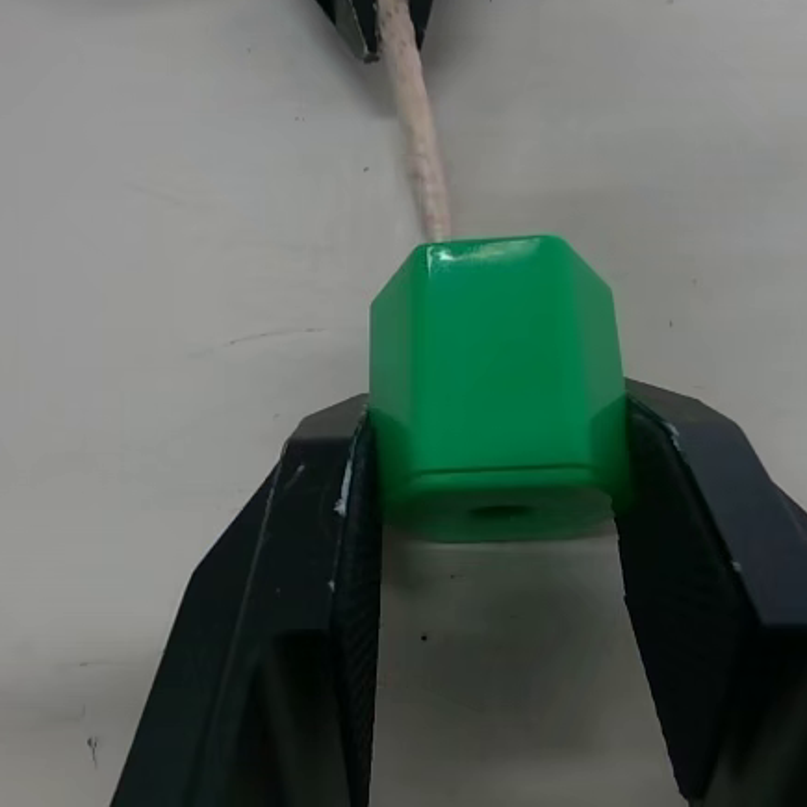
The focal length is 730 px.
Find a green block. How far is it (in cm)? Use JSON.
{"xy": [498, 370], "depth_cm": 7.9}
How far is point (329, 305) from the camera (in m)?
0.113
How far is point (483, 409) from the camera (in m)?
0.078
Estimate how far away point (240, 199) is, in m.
0.119
